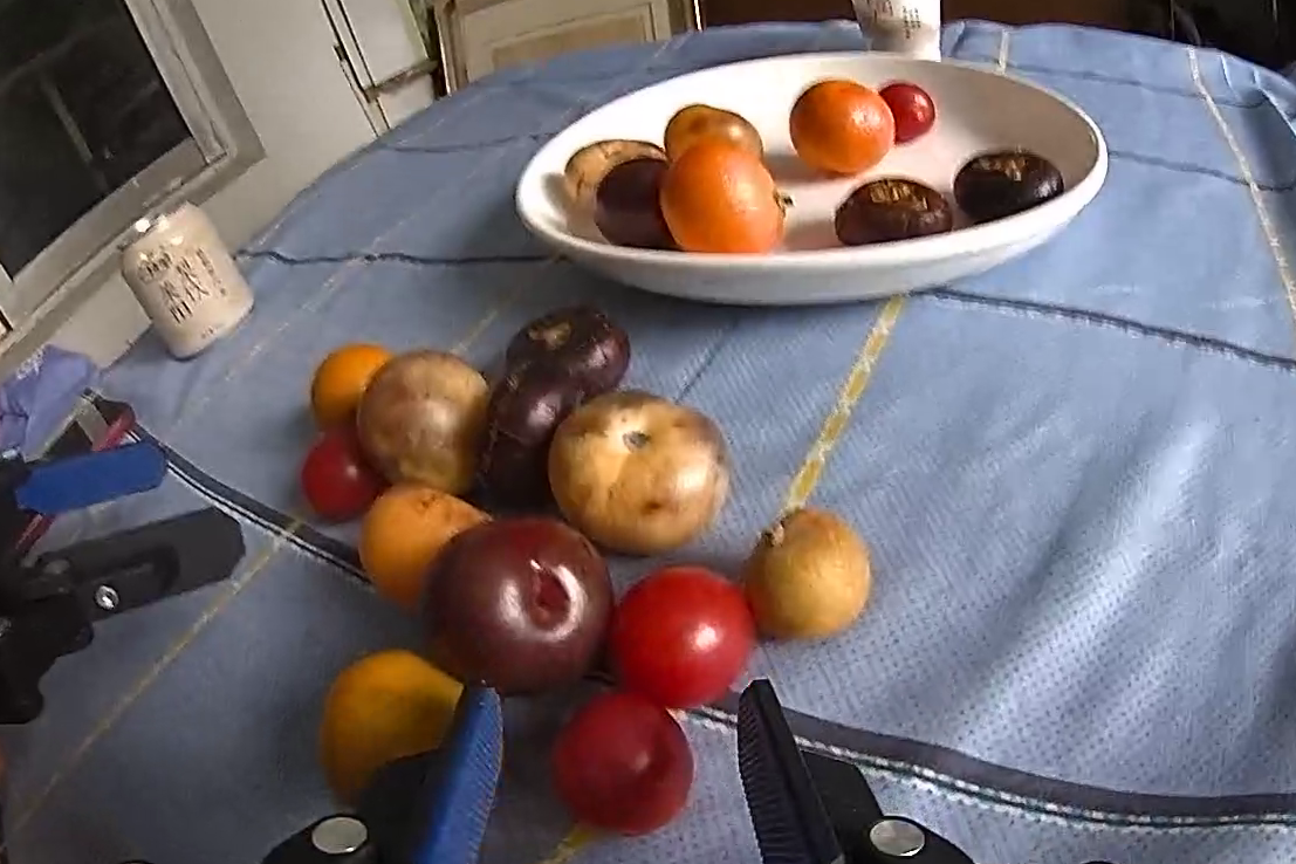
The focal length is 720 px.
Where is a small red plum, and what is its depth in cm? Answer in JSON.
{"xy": [624, 760], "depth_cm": 12.4}
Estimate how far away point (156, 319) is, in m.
0.36
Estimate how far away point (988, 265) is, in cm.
20.2
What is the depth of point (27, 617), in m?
0.10
